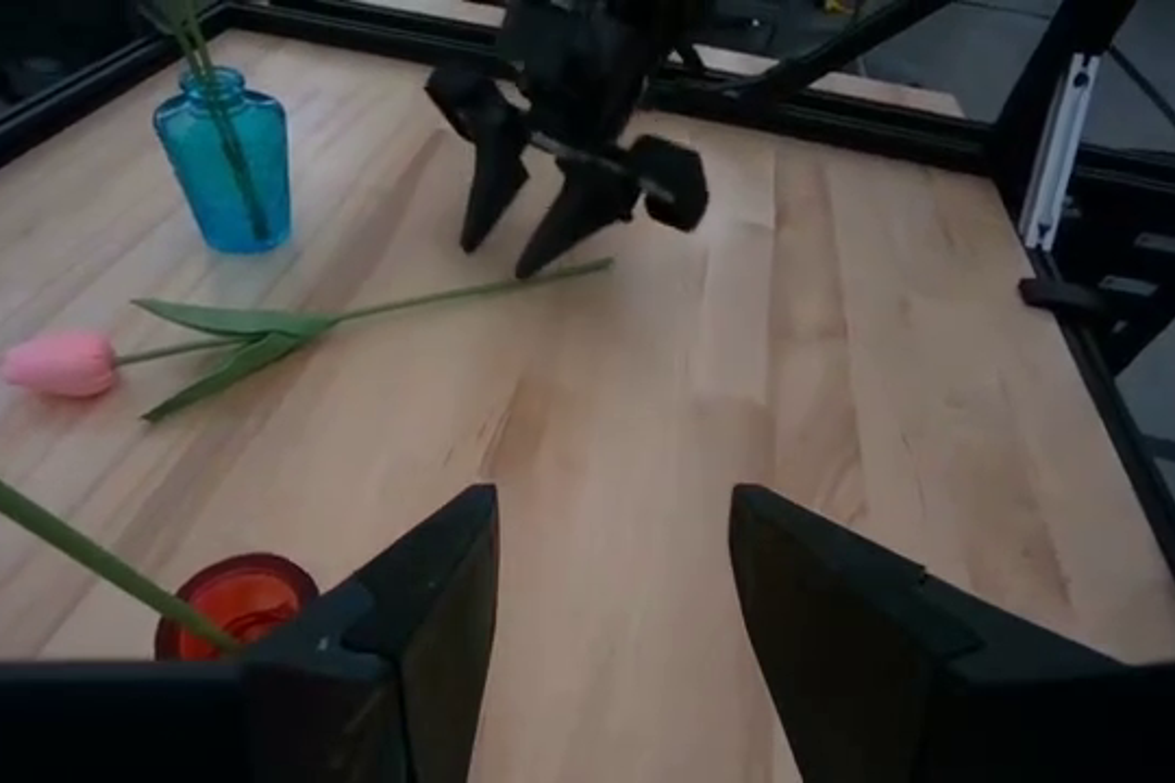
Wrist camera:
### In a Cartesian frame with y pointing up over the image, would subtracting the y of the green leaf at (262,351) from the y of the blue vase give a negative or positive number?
positive

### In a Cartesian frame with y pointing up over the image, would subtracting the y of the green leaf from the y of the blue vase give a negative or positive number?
positive

